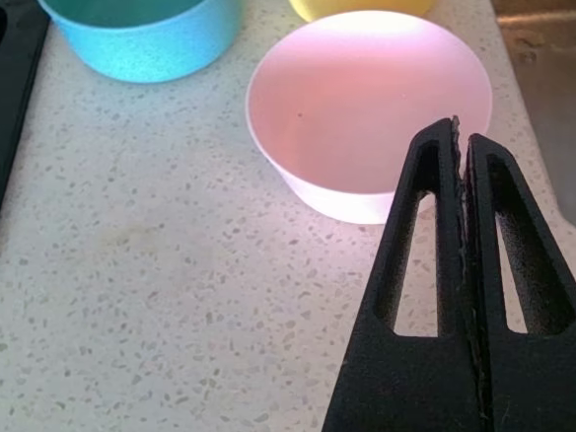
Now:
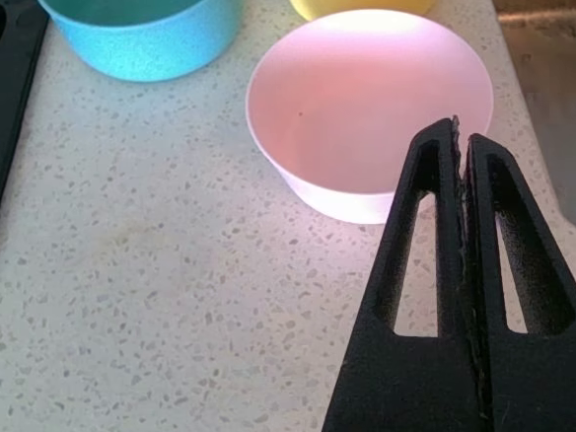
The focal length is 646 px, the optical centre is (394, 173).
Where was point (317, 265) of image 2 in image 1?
[316, 265]
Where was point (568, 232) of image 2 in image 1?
[567, 232]
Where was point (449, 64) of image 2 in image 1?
[448, 65]
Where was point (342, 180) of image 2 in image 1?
[342, 181]
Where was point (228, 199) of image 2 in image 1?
[228, 200]
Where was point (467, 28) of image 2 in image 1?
[466, 29]
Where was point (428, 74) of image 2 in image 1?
[427, 75]
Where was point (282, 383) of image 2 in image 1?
[282, 382]
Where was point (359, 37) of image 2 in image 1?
[358, 39]
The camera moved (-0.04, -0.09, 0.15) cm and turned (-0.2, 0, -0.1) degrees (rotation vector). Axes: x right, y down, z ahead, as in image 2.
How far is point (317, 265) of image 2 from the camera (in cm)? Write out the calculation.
In image 1: (316, 265)
Lens distortion: small
Without the rotation = (316, 265) rotated by (0.2, 0, 0.1) degrees = (316, 263)
Disparity in y = 263 − 265 = -2 px, too small to triangulate
Depth ≈ 31.9 cm
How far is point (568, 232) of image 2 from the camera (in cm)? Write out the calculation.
In image 1: (567, 232)
Lens distortion: small
Without the rotation = (567, 232) rotated by (0.2, 0, 0.1) degrees = (567, 230)
Disparity in y = 230 − 232 = -2 px, too small to triangulate
Depth ≈ 32.6 cm
